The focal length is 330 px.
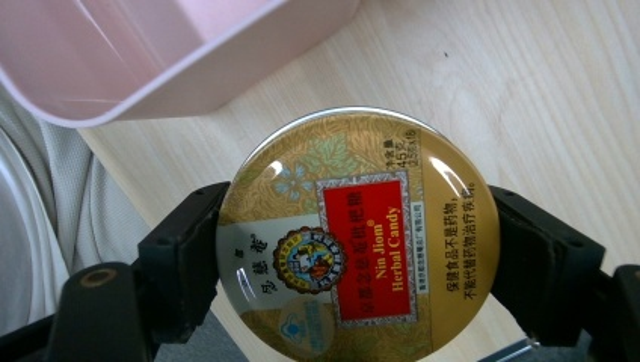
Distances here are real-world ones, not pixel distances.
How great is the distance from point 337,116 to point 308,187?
0.015 m

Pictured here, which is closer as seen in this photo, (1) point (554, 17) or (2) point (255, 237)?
(2) point (255, 237)

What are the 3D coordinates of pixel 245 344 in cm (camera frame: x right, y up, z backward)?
(-6.3, -13.9, -27.5)

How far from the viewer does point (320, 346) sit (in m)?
0.072

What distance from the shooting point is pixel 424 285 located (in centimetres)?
6.9

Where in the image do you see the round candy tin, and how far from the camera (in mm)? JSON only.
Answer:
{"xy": [358, 243], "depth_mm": 68}

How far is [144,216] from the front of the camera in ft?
0.836

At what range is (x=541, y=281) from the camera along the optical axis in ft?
0.201

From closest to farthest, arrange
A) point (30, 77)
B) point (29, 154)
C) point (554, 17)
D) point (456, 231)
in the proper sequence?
point (456, 231)
point (30, 77)
point (554, 17)
point (29, 154)

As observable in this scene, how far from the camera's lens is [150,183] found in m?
0.250

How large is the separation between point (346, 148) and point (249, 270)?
0.033 m

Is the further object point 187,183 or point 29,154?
point 29,154

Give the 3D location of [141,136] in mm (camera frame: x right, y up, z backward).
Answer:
(-133, 33, -244)

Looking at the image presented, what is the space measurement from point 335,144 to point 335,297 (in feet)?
0.107

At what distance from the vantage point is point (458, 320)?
71mm

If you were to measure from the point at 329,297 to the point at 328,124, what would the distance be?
0.036 metres

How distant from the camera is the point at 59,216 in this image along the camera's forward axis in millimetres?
318

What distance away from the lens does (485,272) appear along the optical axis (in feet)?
0.228
